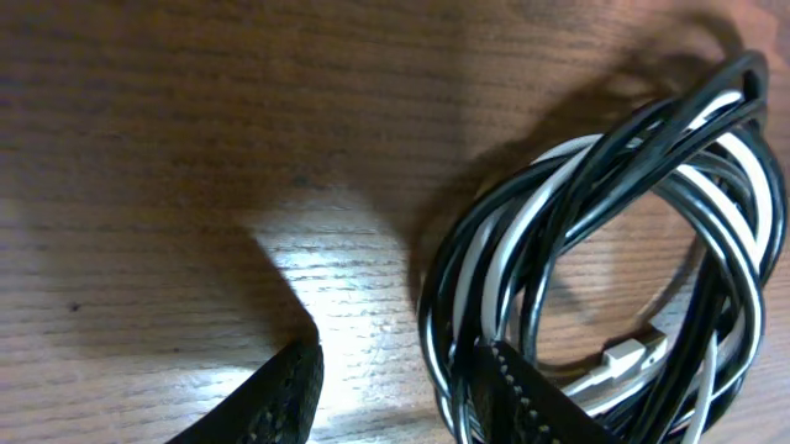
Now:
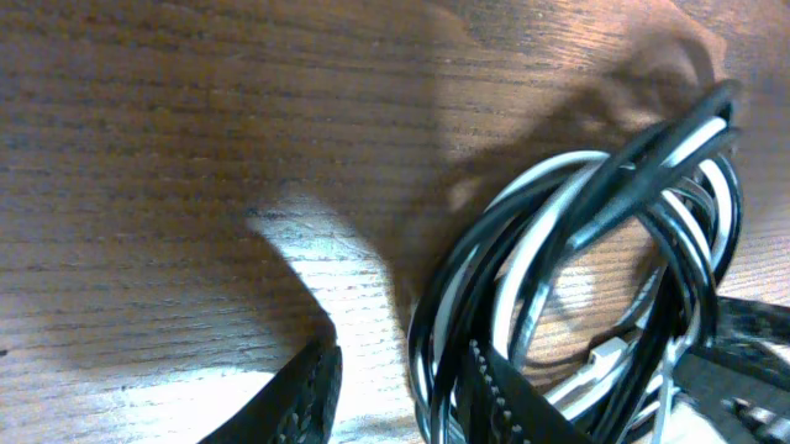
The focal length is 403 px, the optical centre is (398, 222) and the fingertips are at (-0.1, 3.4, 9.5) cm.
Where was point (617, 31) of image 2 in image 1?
[663, 8]
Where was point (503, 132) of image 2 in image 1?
[544, 111]
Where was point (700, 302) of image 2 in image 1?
[743, 292]
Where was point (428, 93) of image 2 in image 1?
[472, 69]
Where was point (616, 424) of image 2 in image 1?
[651, 429]
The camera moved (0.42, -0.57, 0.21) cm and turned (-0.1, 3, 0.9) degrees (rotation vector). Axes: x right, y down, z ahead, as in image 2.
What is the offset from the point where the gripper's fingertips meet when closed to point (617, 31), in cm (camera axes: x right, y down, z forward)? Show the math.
Same point in image 1: (663, 8)
Lens distortion: small
With the camera's turn undone = (663, 8) rotated by (0.1, -3, -0.9) degrees = (631, 10)
Disparity in y = 10 - 31 = -21 px
Pixels from centre = 10 - 222 = -212 px
Depth = (focal length · move down - pixels from centre · move ahead) / disparity = (403 · (-0.57) - (-212) · 0.21) / (-21) = (-229.71 - (-44.52)) / (-21) = -185.19 / (-21) = 8.8 cm
Right of the camera = (x - centre x) · depth / focal length = (617 - 398) · 8.8 / 403 = 4.8 cm
Down from the camera = (y - centre y) · depth / focal length = (31 - 222) · 8.8 / 403 = -4.2 cm
Offset = (right, down, depth) - fingertips = (4.8, -4.2, 8.8) - (-0.1, 3.4, 9.5) = (4.9, -7.6, -0.7) cm
Between the fingers? no
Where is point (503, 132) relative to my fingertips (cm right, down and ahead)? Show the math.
Same point in image 1: (544, 111)
Lens distortion: small
With the camera's turn undone = (544, 111) rotated by (0.1, -3, -0.9) degrees = (519, 110)
Disparity in y = 110 - 132 = -22 px
Pixels from centre = 110 - 222 = -112 px
Depth = (focal length · move down - pixels from centre · move ahead) / disparity = (403 · (-0.57) - (-112) · 0.21) / (-22) = (-229.71 - (-23.52)) / (-22) = -206.19 / (-22) = 9.4 cm
Right of the camera = (x - centre x) · depth / focal length = (503 - 398) · 9.4 / 403 = 2.4 cm
Down from the camera = (y - centre y) · depth / focal length = (132 - 222) · 9.4 / 403 = -2.1 cm
Offset = (right, down, depth) - fingertips = (2.4, -2.1, 9.4) - (-0.1, 3.4, 9.5) = (2.5, -5.5, -0.1) cm
Between the fingers? no
